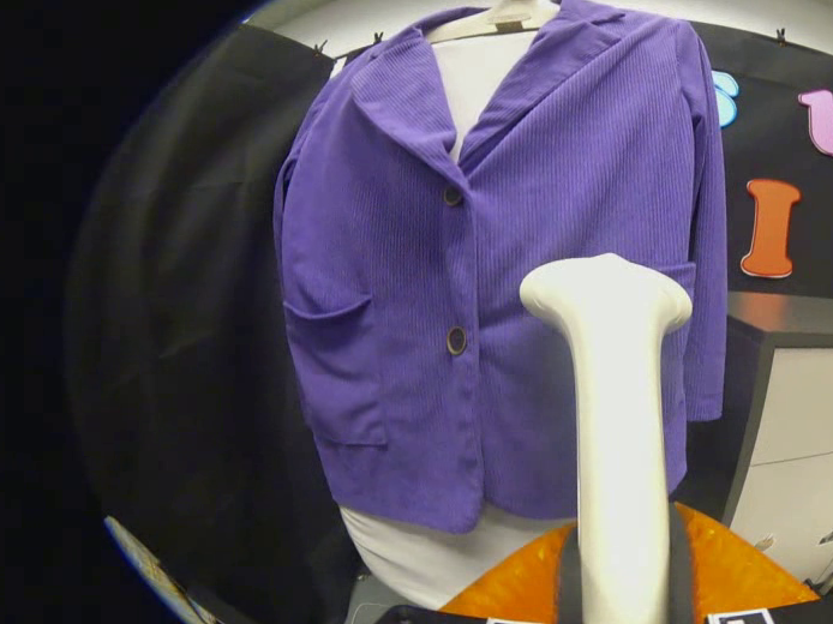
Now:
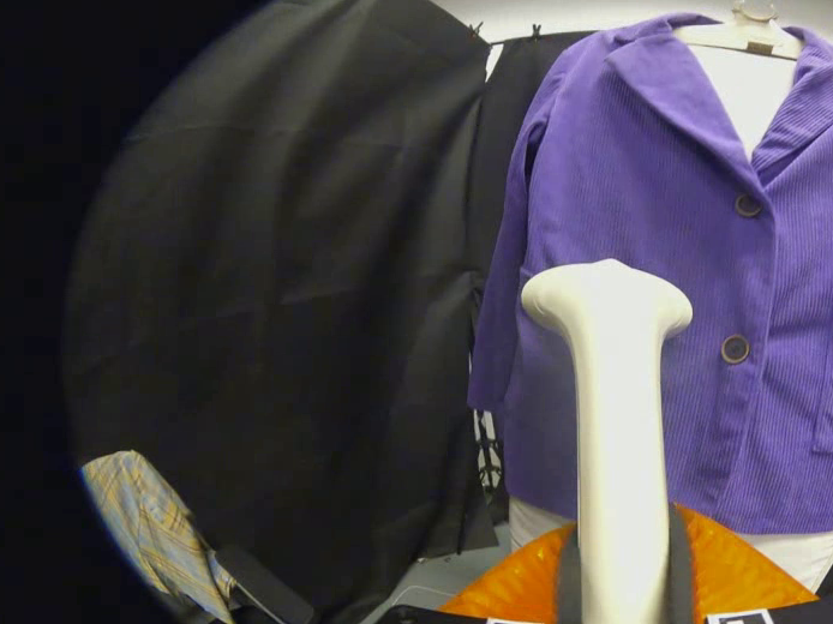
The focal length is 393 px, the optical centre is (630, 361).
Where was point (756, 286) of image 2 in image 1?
[462, 275]
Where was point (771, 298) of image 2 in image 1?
[475, 284]
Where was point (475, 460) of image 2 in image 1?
hidden
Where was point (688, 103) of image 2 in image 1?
[408, 106]
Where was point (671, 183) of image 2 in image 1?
[386, 190]
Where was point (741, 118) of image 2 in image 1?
[461, 106]
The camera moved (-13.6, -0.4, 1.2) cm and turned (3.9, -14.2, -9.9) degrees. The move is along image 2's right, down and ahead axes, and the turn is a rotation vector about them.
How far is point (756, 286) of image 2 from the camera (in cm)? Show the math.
Same point in image 1: (462, 275)
Lens distortion: too large to triangulate
Depth: about 28.3 cm
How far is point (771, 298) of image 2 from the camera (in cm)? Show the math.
Same point in image 1: (475, 284)
Lens distortion: too large to triangulate
Depth: about 28.0 cm
